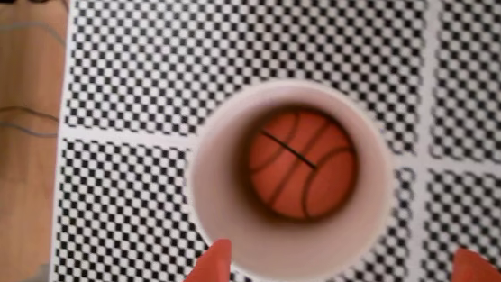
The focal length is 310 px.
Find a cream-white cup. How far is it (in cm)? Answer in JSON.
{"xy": [273, 251], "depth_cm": 16.3}
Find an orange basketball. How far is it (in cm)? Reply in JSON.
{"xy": [303, 166], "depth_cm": 22.9}
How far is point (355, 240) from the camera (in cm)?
14.7
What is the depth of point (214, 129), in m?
0.149
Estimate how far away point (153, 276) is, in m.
0.251
